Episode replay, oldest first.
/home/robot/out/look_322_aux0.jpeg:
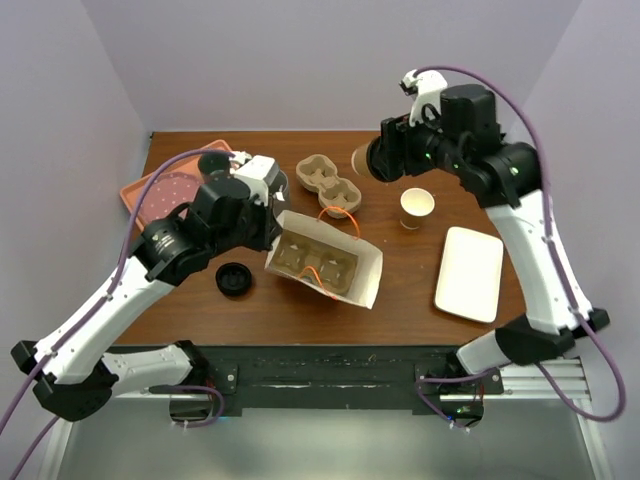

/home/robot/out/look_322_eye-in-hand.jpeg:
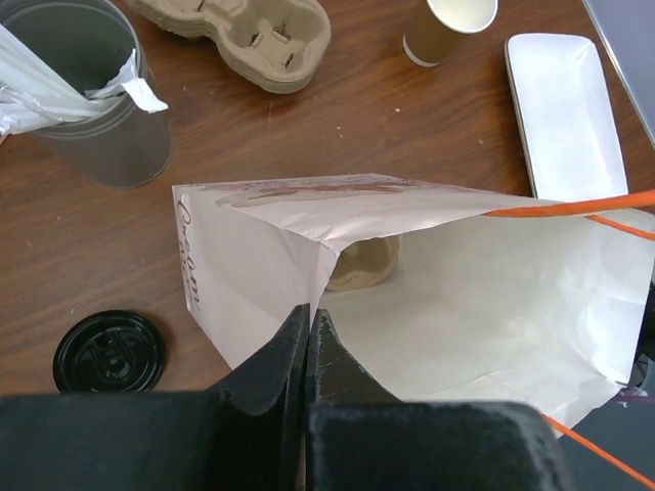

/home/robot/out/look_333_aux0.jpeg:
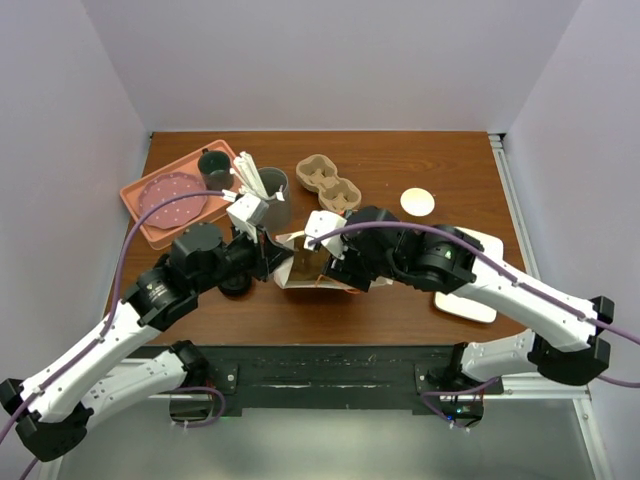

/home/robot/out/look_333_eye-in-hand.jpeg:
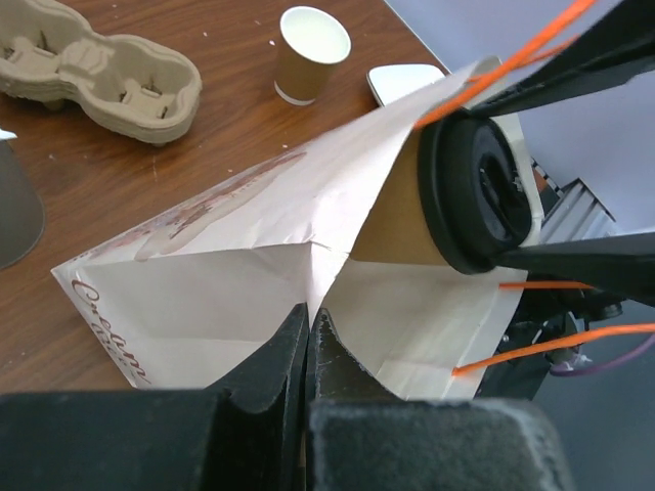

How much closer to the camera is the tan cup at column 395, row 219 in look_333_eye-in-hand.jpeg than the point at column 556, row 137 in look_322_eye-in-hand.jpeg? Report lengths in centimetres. 33.1
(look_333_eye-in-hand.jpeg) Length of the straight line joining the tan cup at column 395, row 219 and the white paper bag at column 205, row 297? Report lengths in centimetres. 9.8
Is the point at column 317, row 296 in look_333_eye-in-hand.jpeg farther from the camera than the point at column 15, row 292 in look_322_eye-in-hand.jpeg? No
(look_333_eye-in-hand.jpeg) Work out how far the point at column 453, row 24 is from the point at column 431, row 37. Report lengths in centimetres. 5.2
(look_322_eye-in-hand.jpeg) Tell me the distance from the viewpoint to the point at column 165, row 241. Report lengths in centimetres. 41.6
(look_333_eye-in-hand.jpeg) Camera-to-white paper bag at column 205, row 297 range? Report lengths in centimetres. 18.4
